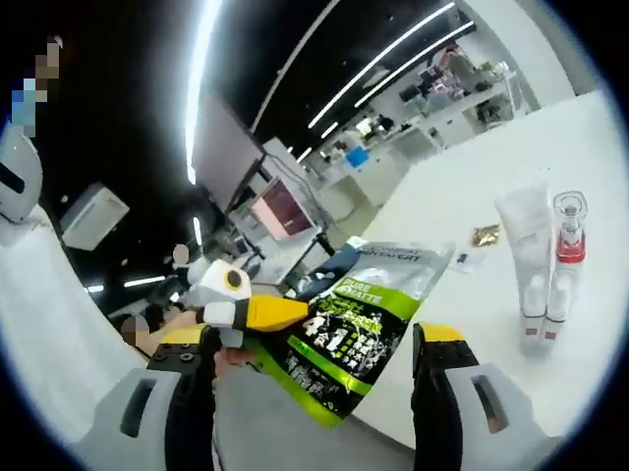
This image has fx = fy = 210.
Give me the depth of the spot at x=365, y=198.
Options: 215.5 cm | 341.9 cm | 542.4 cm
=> 341.9 cm
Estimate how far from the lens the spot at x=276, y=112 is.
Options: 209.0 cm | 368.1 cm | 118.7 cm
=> 368.1 cm
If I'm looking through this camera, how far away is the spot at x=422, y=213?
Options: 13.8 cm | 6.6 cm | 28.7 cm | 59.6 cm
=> 59.6 cm
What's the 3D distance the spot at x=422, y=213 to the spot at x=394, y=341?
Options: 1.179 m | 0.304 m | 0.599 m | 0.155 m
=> 0.599 m
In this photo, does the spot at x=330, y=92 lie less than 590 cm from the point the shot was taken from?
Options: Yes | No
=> Yes
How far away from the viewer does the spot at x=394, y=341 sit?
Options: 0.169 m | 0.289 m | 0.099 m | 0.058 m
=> 0.099 m
